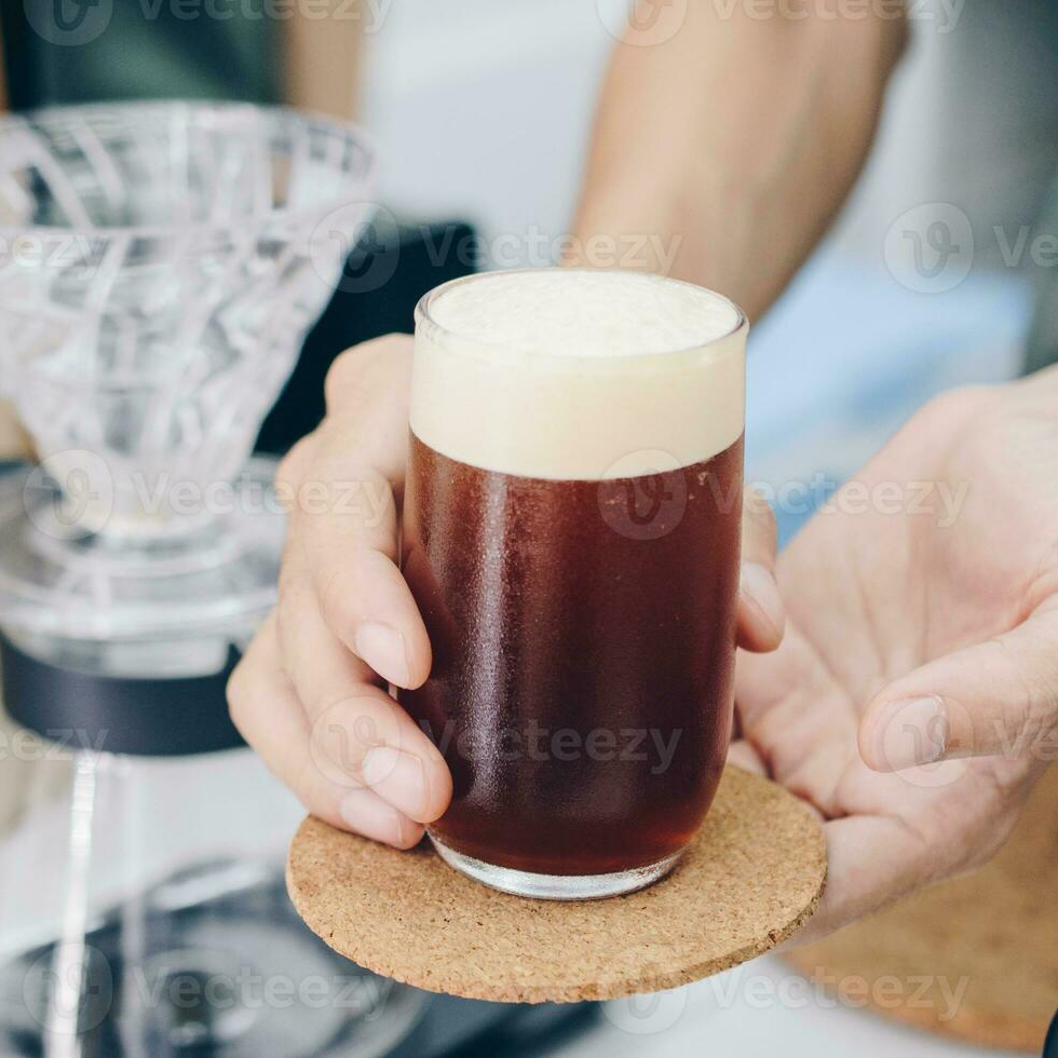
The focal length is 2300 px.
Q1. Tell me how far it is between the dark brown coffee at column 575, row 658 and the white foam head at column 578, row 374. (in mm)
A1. The dark brown coffee at column 575, row 658 and the white foam head at column 578, row 374 sit about 54 millimetres from each other.

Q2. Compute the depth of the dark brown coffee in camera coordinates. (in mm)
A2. In camera coordinates, the dark brown coffee has a depth of 430 millimetres.

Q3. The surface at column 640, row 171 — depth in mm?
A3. Judging by eye, the surface at column 640, row 171 is 645 millimetres from the camera.

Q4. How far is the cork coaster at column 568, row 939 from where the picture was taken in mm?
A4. In this image, the depth of the cork coaster at column 568, row 939 is roughly 430 millimetres.

